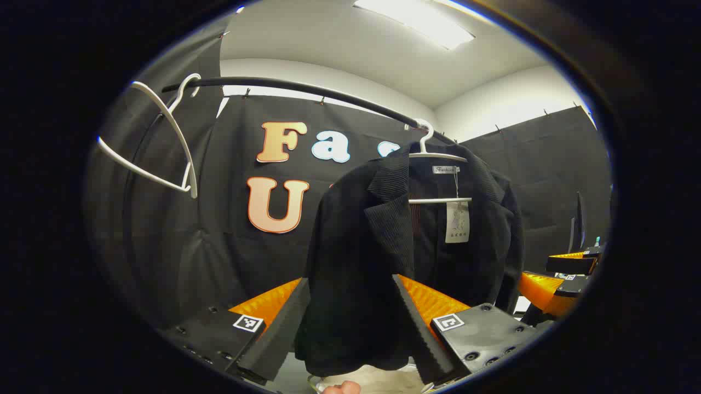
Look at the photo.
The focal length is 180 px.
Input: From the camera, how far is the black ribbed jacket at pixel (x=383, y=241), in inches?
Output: approx. 8.9 in
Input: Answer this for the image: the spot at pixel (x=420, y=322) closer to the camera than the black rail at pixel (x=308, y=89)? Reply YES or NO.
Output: YES
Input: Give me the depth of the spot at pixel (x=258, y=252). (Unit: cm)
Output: approx. 72.6 cm
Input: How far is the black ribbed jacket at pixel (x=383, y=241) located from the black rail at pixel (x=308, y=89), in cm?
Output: approx. 27.8 cm
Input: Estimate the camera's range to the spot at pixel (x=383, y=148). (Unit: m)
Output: approx. 1.074 m
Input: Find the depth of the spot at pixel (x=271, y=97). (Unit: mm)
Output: approx. 959 mm
